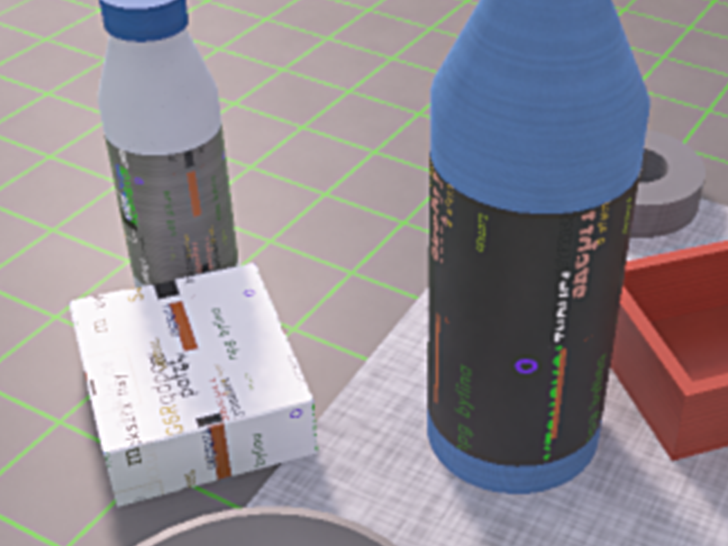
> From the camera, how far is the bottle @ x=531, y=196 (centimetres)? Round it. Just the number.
33
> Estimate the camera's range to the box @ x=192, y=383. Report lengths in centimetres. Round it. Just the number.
42
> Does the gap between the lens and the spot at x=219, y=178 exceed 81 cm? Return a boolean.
false
